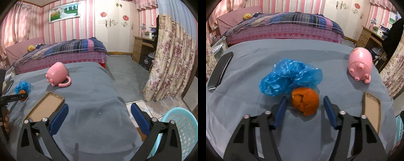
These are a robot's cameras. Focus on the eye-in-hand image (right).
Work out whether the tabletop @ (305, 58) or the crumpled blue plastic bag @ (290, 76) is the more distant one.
the tabletop
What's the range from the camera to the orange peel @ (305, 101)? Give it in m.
0.102 m
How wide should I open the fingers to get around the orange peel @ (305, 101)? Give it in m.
0.040 m
